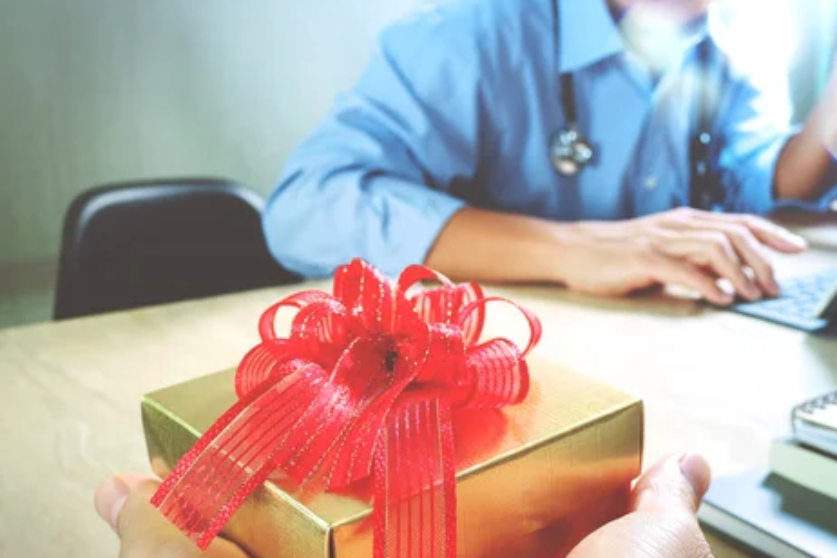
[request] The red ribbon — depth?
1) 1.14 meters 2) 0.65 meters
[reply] 2
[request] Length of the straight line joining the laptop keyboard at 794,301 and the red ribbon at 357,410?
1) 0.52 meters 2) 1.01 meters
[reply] 1
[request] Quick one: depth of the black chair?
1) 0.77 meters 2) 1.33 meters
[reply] 2
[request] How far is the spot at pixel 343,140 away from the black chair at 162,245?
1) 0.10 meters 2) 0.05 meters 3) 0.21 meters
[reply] 3
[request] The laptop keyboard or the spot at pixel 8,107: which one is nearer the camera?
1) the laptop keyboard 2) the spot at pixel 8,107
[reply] 1
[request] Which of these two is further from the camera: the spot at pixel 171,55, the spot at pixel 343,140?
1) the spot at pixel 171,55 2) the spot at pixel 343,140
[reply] 1
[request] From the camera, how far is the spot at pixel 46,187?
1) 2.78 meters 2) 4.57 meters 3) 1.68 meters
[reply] 3
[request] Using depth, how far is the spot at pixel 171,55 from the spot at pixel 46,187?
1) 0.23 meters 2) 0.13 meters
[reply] 1
